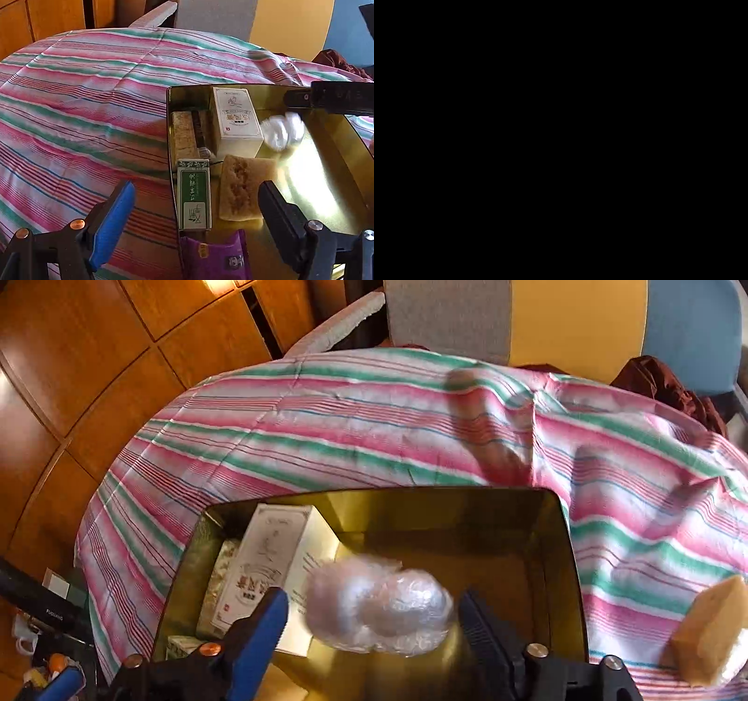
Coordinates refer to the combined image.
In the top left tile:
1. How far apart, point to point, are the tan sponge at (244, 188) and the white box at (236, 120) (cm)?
About 8.2 cm.
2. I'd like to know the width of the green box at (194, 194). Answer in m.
About 0.031 m.
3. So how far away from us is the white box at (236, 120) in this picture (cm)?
About 24.2 cm.
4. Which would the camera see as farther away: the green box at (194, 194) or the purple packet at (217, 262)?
The green box.
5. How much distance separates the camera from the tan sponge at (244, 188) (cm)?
About 19.8 cm.
